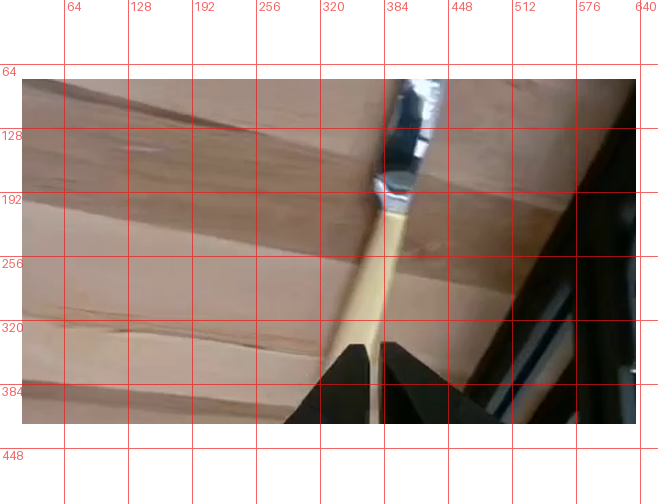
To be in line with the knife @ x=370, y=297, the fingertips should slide 0.9 centimeters to the right.
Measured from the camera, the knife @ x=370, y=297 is 19.8 centimeters away.
